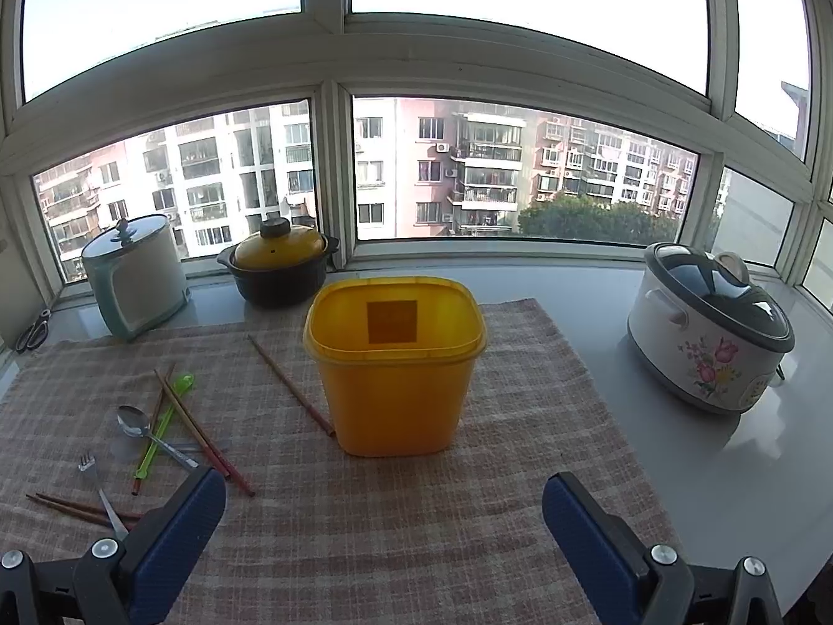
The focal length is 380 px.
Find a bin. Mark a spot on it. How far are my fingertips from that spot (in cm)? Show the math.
Where the fingertips would meet: at (383, 463), depth ≈ 12.9 cm
Bin: at (394, 360), depth ≈ 27.2 cm
Forward = object depth − fingertip depth = 27.2 − 12.9 = 14.3 cm
Right of the fingertips ≈ 0.9 cm
Down from the fingertips ≈ -3.5 cm
Straight-line distance = √(forward² + right² + down²) = √(14.3² + 0.9² + (-3.5)²) = 14.7 cm
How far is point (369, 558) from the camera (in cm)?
28.8
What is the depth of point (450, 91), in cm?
51.3
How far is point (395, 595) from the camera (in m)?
0.262
